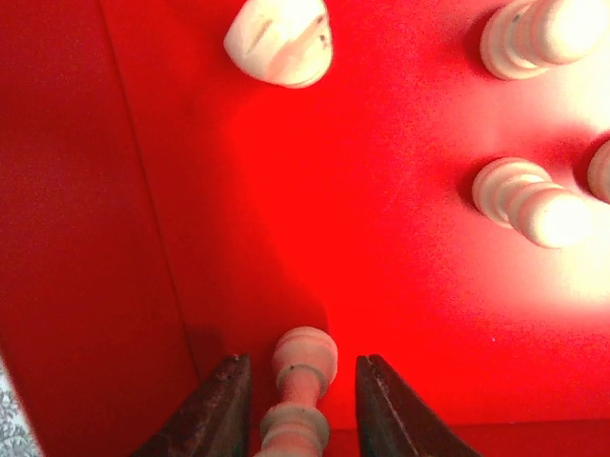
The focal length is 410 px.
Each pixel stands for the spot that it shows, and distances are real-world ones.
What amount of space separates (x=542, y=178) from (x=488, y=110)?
1.9cm

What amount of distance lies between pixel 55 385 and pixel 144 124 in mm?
62

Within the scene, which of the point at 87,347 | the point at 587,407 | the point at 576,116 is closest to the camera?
the point at 87,347

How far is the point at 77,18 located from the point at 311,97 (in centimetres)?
5.1

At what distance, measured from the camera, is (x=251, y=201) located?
0.104m

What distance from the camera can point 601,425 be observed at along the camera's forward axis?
4.44 inches

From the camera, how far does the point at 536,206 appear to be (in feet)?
0.249

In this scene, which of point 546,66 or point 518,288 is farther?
point 518,288

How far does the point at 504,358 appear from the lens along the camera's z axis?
0.365ft

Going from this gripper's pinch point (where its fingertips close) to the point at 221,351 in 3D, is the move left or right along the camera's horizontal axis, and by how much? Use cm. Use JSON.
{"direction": "left", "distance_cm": 2.3}

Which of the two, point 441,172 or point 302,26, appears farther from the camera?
point 441,172

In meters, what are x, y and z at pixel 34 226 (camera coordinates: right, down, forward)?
(-0.042, 0.000, 0.062)

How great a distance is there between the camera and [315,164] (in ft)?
0.327

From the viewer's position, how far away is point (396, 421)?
62 millimetres

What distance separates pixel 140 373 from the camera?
8.9 centimetres

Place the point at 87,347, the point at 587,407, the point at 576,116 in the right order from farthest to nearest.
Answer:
the point at 587,407
the point at 576,116
the point at 87,347

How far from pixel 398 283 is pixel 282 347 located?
0.113 ft

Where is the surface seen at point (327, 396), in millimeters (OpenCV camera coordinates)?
(6, 48, 119)

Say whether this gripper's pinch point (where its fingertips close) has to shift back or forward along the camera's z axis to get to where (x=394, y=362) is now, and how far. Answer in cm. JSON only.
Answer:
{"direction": "forward", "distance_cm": 1.9}

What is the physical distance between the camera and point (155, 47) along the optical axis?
94 millimetres

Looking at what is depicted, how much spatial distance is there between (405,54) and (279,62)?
1.19 inches

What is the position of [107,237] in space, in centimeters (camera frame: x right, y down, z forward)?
(-4.0, 0.2, 8.2)

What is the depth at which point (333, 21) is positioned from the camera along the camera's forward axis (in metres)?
0.089

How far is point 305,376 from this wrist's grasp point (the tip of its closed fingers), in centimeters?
0.1

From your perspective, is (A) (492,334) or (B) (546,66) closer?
(B) (546,66)

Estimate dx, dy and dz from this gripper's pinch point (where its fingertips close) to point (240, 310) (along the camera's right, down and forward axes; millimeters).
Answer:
(-17, -11, 18)

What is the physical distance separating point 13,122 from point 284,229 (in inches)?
2.43
